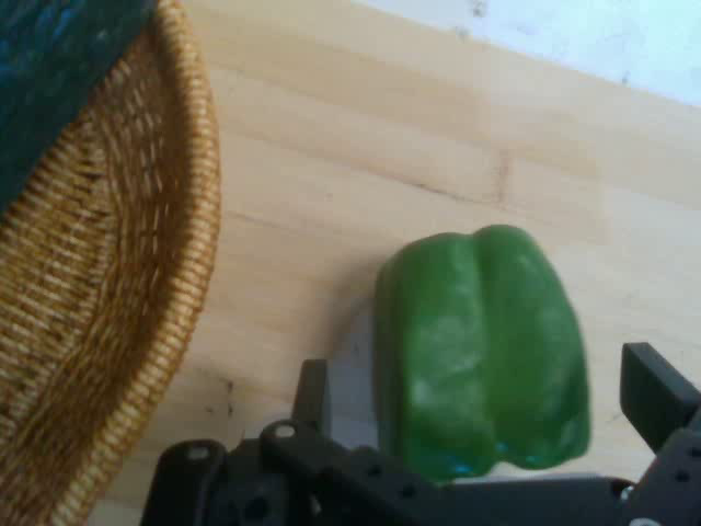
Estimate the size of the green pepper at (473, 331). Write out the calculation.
True size ≈ 7.0 cm
Edge pixels: (462, 235), (490, 468)
Apparent size = √((490 - 462)² + (468 - 235)²) = 235 px
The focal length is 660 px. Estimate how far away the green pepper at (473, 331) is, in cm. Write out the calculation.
Distance = focal length × true size / apparent size = 660 × 7.0 / 235 = 19.7 cm
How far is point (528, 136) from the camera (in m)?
0.276
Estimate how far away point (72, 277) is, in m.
0.237
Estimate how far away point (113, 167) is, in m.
0.244
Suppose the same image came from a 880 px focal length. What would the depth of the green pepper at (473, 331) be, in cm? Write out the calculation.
Distance = focal length × true size / apparent size = 880 × 7.0 / 235 = 26.2 cm
